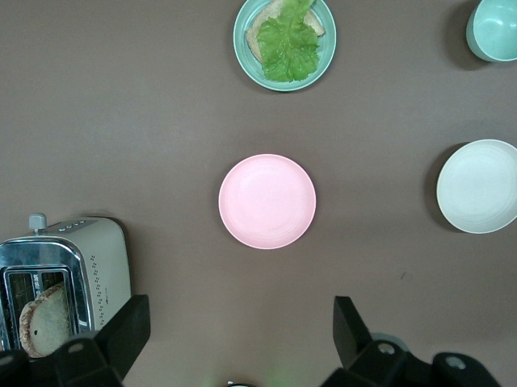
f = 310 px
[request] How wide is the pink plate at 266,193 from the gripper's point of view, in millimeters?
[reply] 198 mm
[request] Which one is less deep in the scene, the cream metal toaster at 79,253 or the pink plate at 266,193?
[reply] the cream metal toaster
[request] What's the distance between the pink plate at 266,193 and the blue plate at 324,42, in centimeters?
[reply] 31.9 cm
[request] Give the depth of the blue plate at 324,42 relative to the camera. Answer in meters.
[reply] 0.603 m
